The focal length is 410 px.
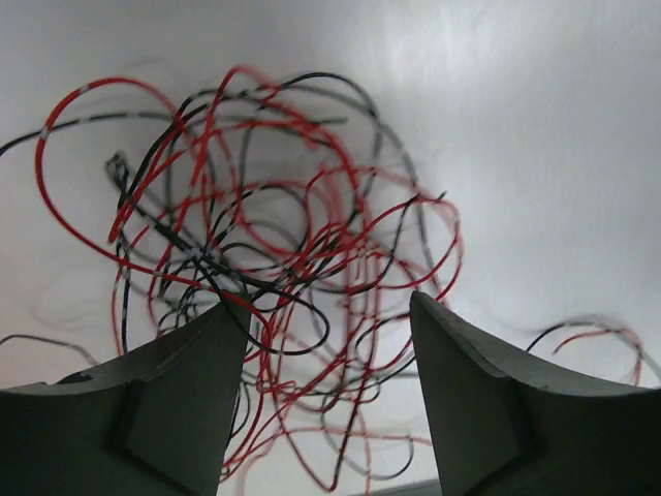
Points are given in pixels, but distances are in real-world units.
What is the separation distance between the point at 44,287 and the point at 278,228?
106 millimetres

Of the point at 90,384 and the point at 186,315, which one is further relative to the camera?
the point at 186,315

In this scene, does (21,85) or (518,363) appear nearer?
(518,363)

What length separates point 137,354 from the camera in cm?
8.8

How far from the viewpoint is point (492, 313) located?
0.196m

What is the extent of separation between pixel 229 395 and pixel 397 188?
0.099m

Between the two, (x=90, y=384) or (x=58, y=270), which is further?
(x=58, y=270)

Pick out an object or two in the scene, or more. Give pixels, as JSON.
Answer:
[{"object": "cables", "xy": [279, 248]}]

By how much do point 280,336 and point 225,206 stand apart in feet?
0.227

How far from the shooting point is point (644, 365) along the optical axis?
0.722ft

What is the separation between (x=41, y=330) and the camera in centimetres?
18.5

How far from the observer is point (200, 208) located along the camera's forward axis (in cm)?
16.1

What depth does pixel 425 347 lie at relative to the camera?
130 millimetres

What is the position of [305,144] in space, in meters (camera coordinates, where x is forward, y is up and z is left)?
(0.153, 0.041, 0.010)

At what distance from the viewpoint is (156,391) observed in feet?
0.243

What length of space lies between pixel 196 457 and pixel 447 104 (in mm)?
139

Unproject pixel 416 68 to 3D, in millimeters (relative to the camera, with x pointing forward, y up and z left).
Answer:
(143, 66, -30)

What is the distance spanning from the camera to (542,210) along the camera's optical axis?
0.564 ft
